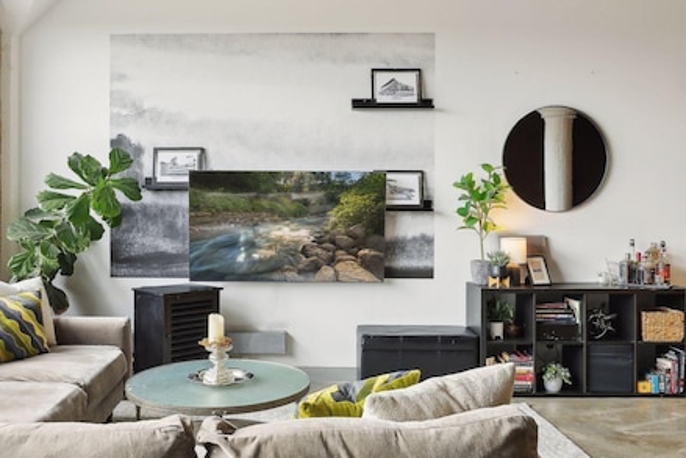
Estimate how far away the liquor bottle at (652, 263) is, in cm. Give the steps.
Endpoints: (651, 243), (651, 284)
Physical span ≈ 29.1 cm
Apparent span = 284 − 243 = 41 px
Focal length ≈ 650 px
Depth = focal length × physical span / apparent span = 650 × 29.1 / 41 = 461.3 cm
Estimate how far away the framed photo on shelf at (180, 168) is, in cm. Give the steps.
Endpoints: (152, 166), (205, 166)
Physical span ≈ 39.2 cm
Apparent span = 205 − 152 = 53 px
Depth = focal length × physical span / apparent span = 650 × 39.2 / 53 = 480.8 cm
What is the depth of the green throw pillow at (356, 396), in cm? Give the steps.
Endpoints: (296, 409), (419, 382)
Physical span ≈ 35.6 cm
Apparent span = √((419 − 296)² + (409 − 382)²) = 126 px
Depth = focal length × physical span / apparent span = 650 × 35.6 / 126 = 183.7 cm
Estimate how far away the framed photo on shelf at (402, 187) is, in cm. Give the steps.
Endpoints: (385, 189), (424, 189)
Physical span ≈ 28.5 cm
Apparent span = 424 − 385 = 39 px
Depth = focal length × physical span / apparent span = 650 × 28.5 / 39 = 475.0 cm
